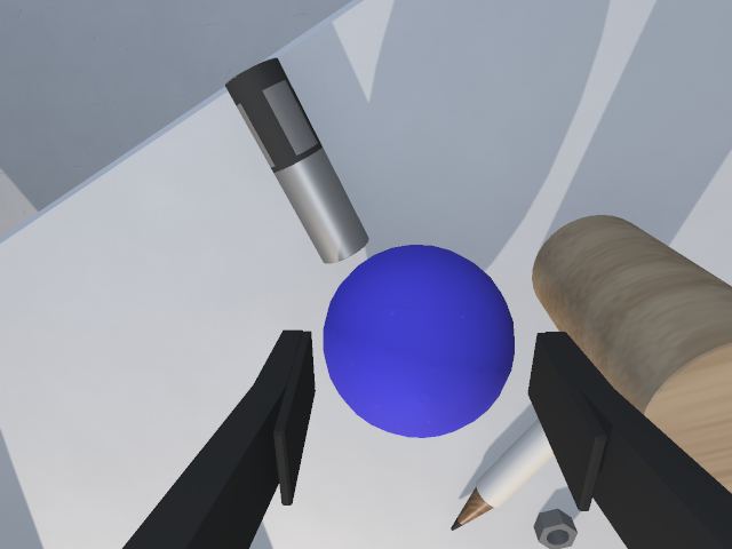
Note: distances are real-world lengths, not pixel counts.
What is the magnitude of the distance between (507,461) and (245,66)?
0.871m

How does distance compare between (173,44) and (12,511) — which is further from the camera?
(173,44)

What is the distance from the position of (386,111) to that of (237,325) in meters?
0.102

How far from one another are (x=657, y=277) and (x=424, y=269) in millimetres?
59

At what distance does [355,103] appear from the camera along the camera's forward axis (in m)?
0.157

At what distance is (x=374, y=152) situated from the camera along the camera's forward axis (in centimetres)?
16.3

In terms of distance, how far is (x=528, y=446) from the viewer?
0.198 m

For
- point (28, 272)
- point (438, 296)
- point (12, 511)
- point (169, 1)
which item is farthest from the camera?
point (169, 1)

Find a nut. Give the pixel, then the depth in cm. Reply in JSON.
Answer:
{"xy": [556, 535], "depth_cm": 22.9}

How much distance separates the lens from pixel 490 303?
13.6cm

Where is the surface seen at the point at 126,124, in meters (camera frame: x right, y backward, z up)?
(-0.470, -0.932, 0.295)

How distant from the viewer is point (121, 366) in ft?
0.667

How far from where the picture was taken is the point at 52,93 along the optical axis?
914 mm

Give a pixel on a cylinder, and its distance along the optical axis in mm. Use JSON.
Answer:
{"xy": [646, 328], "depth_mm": 110}

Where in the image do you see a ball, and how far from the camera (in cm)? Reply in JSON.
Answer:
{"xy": [419, 341], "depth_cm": 12.6}

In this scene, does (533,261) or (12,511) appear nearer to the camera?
(533,261)

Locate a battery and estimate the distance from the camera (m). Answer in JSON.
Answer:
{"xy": [297, 159], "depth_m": 0.147}

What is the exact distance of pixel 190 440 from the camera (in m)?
0.218

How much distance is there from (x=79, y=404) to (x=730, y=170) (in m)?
0.273

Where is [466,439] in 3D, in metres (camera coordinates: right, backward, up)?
(0.045, -0.212, -0.074)

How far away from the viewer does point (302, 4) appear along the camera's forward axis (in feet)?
2.750
